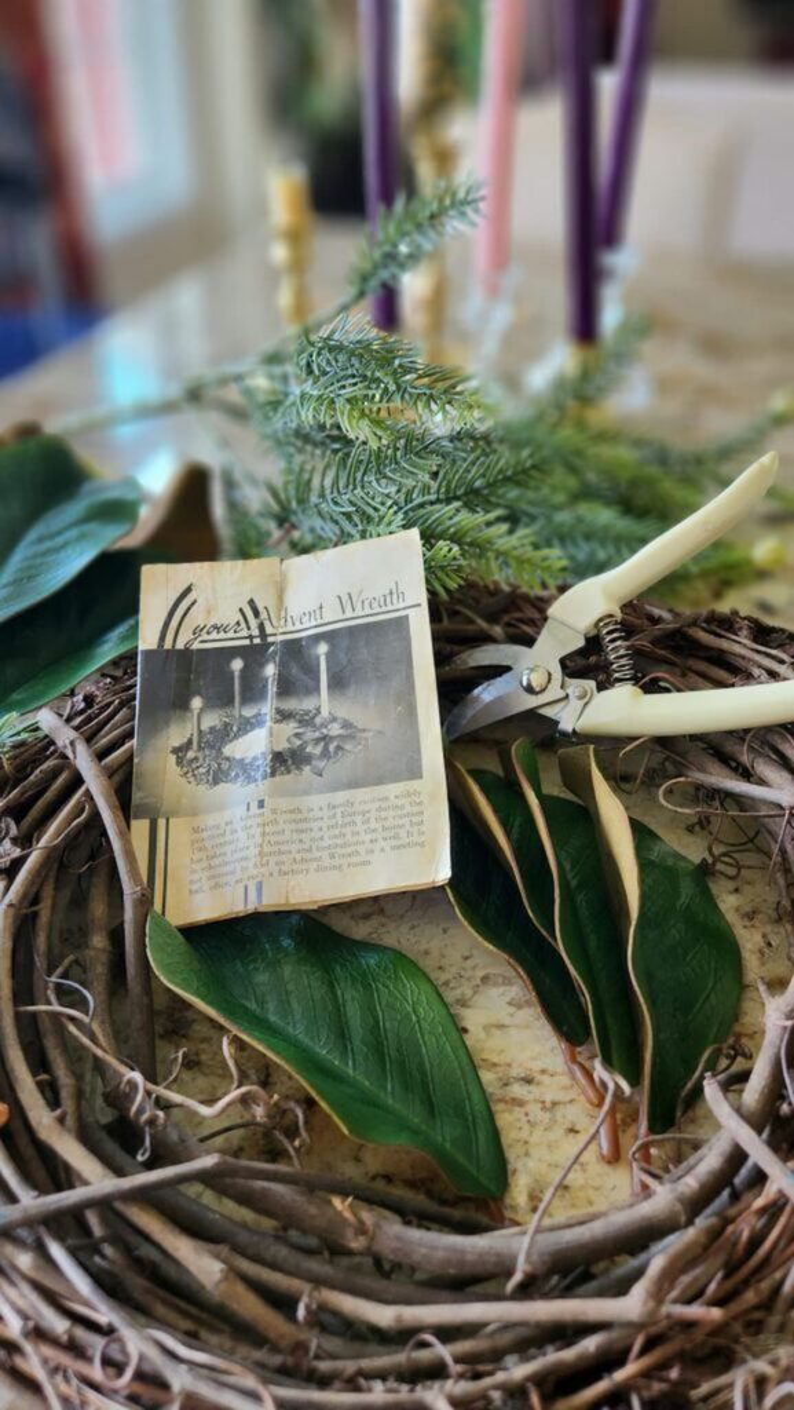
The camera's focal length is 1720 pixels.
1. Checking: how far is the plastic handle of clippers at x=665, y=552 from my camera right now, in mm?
681 mm.
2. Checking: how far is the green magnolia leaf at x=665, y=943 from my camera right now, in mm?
636 mm.
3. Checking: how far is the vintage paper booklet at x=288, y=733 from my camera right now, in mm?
680 mm.
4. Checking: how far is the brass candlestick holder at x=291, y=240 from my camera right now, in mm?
1098 mm.
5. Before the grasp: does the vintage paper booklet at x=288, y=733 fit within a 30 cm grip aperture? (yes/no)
Yes.
